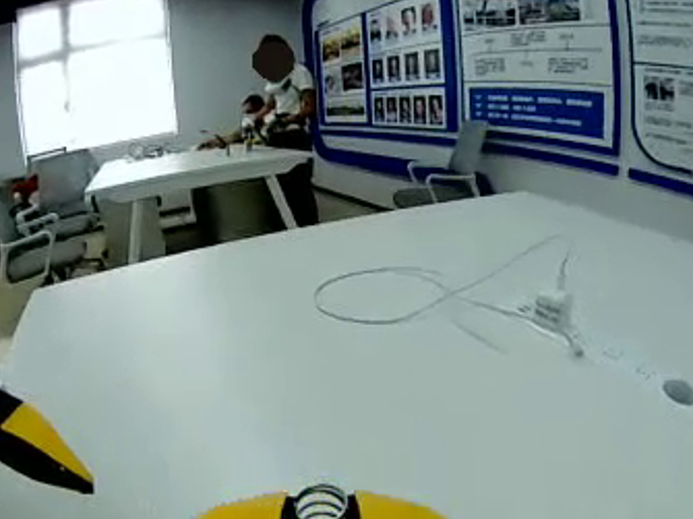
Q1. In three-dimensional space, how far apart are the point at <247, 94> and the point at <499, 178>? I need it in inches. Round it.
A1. 120in.

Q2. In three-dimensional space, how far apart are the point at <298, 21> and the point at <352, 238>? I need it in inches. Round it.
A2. 186in.

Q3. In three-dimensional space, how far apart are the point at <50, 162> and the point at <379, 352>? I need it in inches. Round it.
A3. 133in.

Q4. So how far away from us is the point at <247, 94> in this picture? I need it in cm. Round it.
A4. 449cm.

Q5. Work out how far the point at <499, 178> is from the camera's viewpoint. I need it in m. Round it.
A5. 2.70m.

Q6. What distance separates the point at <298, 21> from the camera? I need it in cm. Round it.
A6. 455cm.

